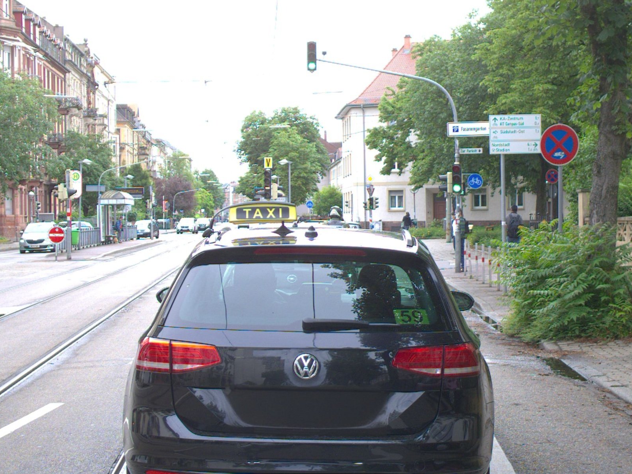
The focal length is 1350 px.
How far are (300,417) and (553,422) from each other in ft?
17.8

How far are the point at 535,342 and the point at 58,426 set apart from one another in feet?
29.5

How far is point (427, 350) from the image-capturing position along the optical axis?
5.89 metres

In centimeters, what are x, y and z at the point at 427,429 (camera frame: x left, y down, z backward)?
(-48, 82, -582)

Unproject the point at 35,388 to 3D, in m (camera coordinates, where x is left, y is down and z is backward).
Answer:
(2.52, 1.35, -12.15)

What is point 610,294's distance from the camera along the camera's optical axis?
17488 millimetres

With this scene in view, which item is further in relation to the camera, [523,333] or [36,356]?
[523,333]

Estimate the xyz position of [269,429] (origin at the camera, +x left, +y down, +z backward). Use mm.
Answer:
(195, 812, -5740)

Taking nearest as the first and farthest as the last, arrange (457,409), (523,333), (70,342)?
(457,409)
(70,342)
(523,333)

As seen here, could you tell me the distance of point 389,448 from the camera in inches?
224

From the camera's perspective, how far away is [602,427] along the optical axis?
10.4 meters

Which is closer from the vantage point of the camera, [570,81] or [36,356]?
[36,356]

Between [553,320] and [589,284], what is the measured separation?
2.29 ft

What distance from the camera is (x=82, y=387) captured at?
12.2 meters

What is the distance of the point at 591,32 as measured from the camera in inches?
687

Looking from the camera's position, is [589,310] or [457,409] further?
[589,310]

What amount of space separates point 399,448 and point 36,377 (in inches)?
321

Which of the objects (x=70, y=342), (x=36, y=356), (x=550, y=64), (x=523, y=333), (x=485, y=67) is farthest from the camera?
(x=485, y=67)

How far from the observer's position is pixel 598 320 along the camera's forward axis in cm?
1699

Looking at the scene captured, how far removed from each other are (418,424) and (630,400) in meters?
6.97

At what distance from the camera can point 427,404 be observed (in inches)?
228

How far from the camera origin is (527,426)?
410 inches

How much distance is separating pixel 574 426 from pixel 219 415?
5.27 metres
